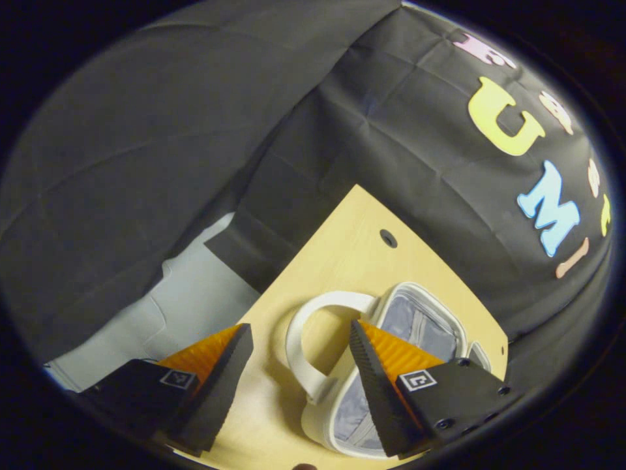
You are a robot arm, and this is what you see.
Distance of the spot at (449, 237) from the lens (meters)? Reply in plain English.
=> The spot at (449, 237) lies at roughly 0.736 meters from the camera.
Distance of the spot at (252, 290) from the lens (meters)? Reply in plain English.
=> The spot at (252, 290) lies at roughly 0.998 meters from the camera.
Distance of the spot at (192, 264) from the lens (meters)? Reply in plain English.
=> The spot at (192, 264) lies at roughly 0.915 meters from the camera.
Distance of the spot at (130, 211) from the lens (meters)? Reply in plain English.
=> The spot at (130, 211) lies at roughly 0.424 meters from the camera.
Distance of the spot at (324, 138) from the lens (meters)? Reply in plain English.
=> The spot at (324, 138) lies at roughly 0.797 meters from the camera.
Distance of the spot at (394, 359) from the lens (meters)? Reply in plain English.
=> The spot at (394, 359) lies at roughly 0.087 meters from the camera.
